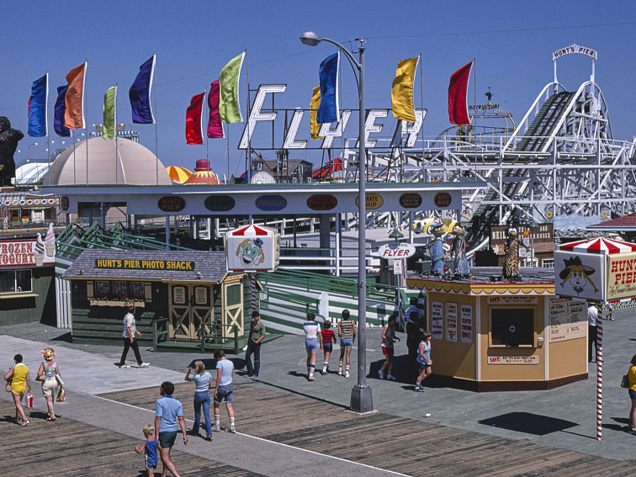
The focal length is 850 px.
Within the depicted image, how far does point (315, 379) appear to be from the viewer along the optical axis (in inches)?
841

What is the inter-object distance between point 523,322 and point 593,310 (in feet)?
12.8

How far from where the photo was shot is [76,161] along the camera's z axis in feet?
189

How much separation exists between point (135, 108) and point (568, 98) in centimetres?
3564

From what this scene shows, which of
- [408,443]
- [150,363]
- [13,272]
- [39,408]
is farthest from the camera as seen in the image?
[13,272]

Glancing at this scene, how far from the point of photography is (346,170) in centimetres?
4404

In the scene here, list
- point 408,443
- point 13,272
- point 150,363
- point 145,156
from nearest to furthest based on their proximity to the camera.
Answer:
point 408,443
point 150,363
point 13,272
point 145,156

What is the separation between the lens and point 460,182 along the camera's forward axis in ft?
121

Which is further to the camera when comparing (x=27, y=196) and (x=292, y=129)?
(x=27, y=196)

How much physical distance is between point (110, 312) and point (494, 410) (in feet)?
44.2

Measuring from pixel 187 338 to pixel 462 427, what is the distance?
36.0 ft

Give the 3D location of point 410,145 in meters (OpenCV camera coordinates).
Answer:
(4.20, -4.22, 38.55)

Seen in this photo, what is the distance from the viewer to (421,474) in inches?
541

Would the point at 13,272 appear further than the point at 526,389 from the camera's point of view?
Yes

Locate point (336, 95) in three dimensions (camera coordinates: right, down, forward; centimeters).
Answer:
(76, -571, 3381)

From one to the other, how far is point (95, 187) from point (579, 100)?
4001cm

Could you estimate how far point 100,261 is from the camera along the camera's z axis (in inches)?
1041

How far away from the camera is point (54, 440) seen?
634 inches

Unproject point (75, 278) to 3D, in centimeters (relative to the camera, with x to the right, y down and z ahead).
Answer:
(-748, 124, 2616)

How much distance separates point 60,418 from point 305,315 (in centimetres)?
1090

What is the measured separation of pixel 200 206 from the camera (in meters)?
35.6

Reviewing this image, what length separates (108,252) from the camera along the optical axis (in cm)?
2670

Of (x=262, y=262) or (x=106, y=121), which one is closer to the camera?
(x=262, y=262)
